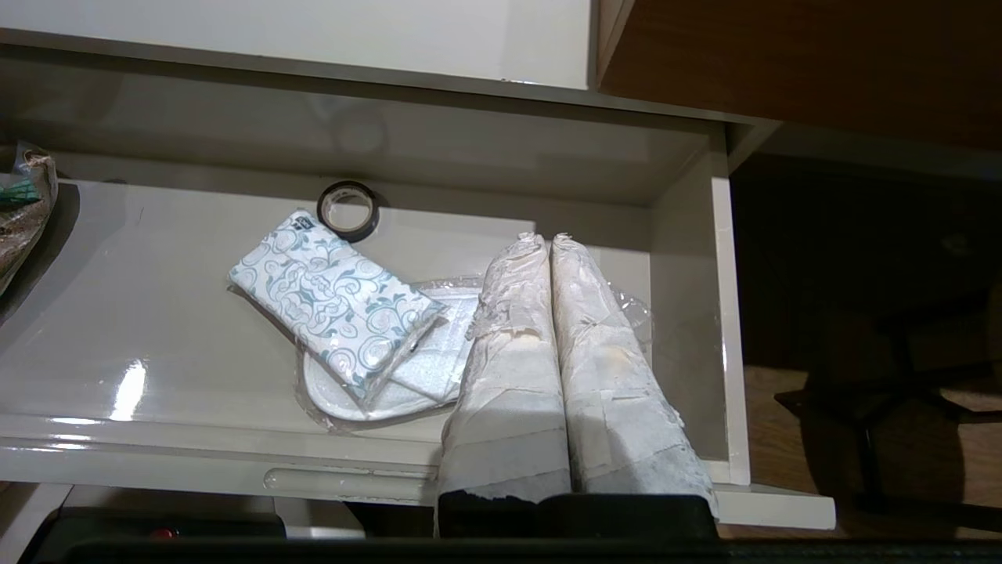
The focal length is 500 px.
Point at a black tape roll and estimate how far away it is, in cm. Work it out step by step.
Position in the image: (346, 189)
Edges: (326, 189), (374, 229)
Apparent span = sqrt((374 - 326)**2 + (229 - 189)**2) = 62 px
Real span ~ 6.9 cm
Distance from the camera = focal length * real span / apparent span = 500 * 6.9 / 62 = 55.6 cm
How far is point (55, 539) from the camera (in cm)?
55.2
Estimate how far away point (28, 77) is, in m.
0.406
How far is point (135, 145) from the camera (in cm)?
51.3
